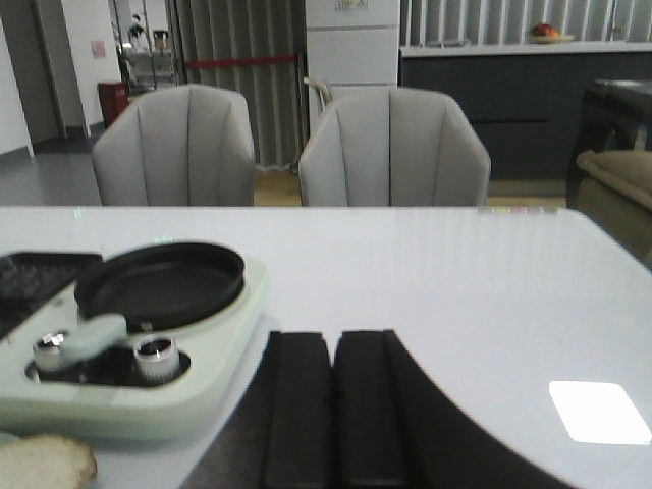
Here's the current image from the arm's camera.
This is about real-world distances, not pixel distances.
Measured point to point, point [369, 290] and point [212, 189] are 0.95 meters apart.
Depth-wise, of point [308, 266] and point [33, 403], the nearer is point [33, 403].
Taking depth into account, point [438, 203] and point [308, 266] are 0.68 meters apart.
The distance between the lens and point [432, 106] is 1.31 meters.
